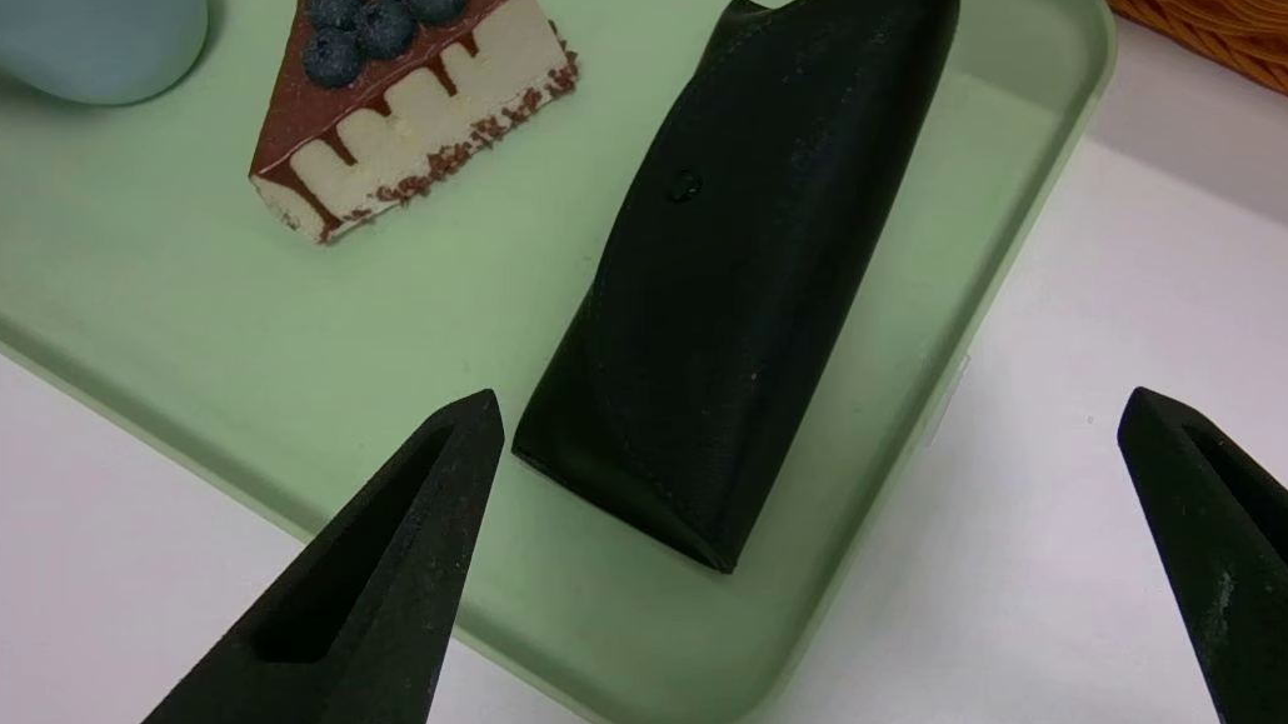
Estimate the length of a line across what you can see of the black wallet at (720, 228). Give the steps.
Real size ≈ 6.7 cm
Edge pixels: (632, 187), (855, 291)
Size in the image = √((855 - 632)² + (291 - 187)²) = 246 px
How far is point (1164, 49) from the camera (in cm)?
26.3
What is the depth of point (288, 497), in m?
0.23
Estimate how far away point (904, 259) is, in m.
0.24
